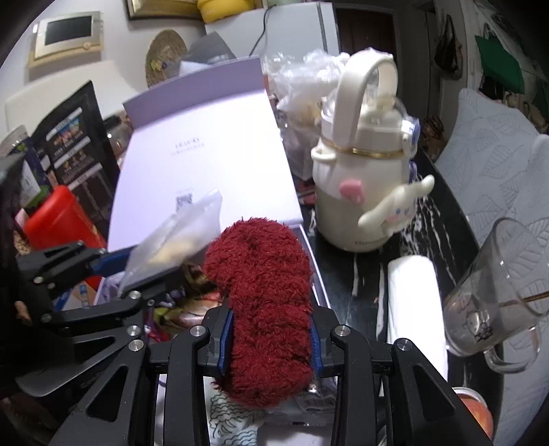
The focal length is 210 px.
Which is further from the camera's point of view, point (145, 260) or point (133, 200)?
point (133, 200)

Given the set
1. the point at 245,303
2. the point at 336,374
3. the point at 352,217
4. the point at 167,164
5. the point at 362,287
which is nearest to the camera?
the point at 336,374

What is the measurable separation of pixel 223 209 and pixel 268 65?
1.566 feet

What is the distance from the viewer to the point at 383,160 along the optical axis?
139 mm

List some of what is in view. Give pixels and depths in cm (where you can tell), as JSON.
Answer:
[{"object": "glass mug", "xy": [497, 294]}, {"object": "white roll", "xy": [415, 294], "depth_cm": 14.6}, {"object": "bag", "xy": [175, 245], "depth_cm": 12.6}, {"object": "cartoon charm", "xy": [394, 210], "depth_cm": 14.8}]

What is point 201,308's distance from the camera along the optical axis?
153mm

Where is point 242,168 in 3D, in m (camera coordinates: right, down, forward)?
(-0.028, -0.067, 0.209)

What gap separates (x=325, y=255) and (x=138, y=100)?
34.9 centimetres

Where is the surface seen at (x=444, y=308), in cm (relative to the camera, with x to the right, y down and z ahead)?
(16.0, 6.8, 13.6)

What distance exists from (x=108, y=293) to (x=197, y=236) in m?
0.15

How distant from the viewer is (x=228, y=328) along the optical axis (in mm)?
79

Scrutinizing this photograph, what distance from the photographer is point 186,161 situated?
222 millimetres

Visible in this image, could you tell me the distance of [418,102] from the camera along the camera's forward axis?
1.93 metres

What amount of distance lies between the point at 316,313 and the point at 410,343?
45mm

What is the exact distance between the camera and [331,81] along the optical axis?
20.1cm

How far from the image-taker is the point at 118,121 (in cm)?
32.8

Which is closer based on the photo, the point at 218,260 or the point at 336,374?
the point at 336,374

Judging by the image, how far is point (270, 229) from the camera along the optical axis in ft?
0.38
